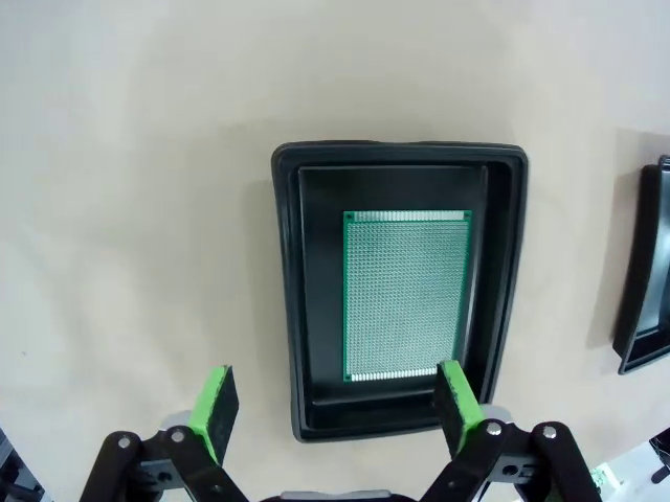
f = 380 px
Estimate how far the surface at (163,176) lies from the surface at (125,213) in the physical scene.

I get 3.6cm.

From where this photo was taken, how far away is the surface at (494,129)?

The surface at (494,129) sits about 20.9cm away.

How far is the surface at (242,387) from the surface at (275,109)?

Just about 18.7cm.

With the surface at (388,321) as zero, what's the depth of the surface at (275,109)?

-4.7cm, approximately.

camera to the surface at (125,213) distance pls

20.5cm or so.

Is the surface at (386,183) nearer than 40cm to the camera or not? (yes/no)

Yes

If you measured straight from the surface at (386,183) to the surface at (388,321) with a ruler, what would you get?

Close to 9.0cm.

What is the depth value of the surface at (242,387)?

It's roughly 25.2cm from the lens.

